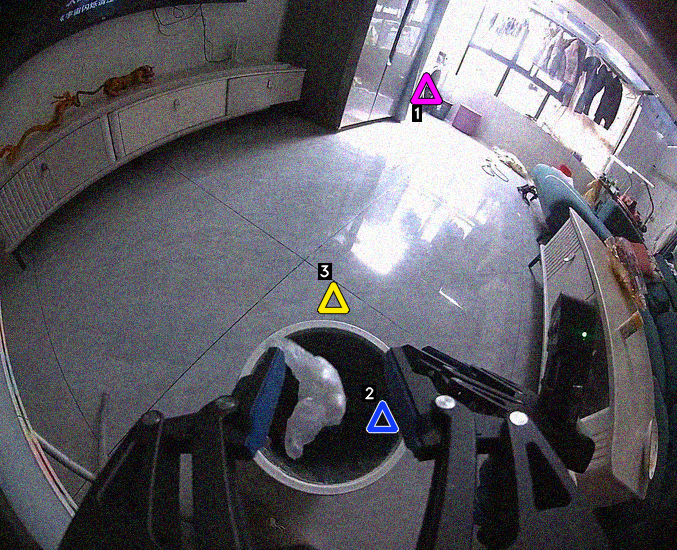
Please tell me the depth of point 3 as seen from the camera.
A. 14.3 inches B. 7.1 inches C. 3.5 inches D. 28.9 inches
D. 28.9 inches
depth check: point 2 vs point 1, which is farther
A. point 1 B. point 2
A. point 1
